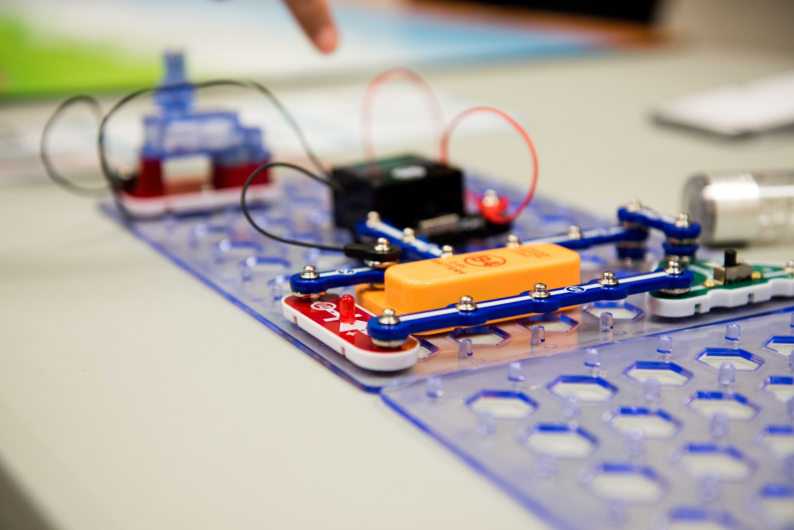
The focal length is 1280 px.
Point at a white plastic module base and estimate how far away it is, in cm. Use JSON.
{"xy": [196, 200], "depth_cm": 61.1}
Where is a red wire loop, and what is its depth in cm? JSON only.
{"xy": [503, 204], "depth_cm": 57.4}
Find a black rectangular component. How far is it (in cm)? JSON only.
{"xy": [397, 191], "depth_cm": 56.4}
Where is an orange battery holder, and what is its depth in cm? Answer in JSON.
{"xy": [470, 278], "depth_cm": 47.4}
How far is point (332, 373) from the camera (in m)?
0.46
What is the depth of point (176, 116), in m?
0.61
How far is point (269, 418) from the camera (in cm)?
43.0
